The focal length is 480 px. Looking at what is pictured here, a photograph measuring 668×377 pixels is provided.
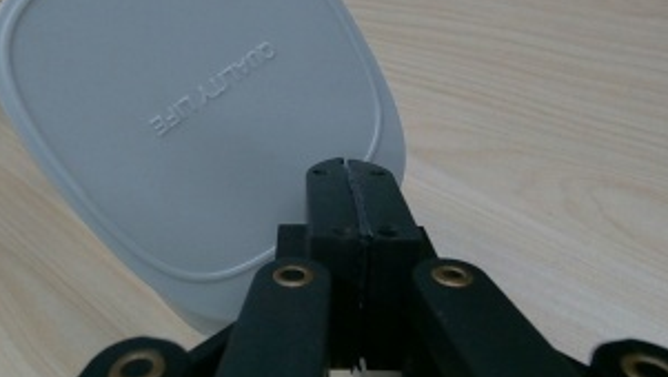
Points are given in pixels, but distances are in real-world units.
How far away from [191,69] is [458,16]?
0.29 m

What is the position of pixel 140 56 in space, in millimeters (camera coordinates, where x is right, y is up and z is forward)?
(-37, 25, 88)

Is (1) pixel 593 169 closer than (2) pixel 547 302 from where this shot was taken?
No

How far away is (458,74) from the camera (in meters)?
0.30

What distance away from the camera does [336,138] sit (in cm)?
12.3

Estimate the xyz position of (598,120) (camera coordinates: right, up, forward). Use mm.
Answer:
(142, 37, 268)

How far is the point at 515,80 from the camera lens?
29.4 centimetres

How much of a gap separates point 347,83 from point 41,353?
203 mm

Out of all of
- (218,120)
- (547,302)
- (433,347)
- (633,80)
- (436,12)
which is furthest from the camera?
(436,12)

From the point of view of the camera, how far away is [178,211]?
0.10 meters

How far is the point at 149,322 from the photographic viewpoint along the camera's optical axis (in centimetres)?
22.5

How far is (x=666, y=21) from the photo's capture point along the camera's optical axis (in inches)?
12.21

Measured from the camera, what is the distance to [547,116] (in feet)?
0.90

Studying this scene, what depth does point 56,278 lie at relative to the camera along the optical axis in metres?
0.25

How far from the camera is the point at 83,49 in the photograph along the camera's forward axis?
84mm

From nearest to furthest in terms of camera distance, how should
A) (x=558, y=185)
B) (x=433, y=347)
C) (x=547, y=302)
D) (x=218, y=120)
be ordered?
(x=433, y=347) < (x=218, y=120) < (x=547, y=302) < (x=558, y=185)

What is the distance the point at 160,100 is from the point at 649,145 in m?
0.25

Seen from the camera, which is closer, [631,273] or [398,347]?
[398,347]

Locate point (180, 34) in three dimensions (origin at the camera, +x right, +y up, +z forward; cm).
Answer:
(-3.0, 3.0, 9.1)

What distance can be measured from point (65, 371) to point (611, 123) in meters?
0.30

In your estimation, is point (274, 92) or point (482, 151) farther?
point (482, 151)

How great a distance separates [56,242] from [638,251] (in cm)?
29.1

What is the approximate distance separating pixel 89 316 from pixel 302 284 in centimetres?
20.3
